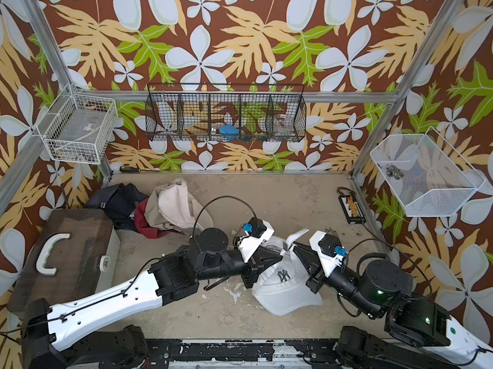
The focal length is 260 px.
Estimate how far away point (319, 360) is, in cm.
74.9
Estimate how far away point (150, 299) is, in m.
0.460
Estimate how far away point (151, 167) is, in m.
1.254
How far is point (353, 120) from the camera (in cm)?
104.6
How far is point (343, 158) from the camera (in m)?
1.221
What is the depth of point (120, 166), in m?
1.245
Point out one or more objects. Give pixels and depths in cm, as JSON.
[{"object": "beige baseball cap", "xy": [153, 216], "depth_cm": 93.2}, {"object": "maroon baseball cap", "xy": [143, 226], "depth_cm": 93.7}, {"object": "black baseball cap", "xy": [118, 200], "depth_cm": 101.2}, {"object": "small dark object in basket", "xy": [392, 170], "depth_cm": 86.3}, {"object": "black base rail", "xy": [303, 354], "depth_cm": 75.2}, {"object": "white mesh basket", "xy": [428, 177], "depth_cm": 82.9}]
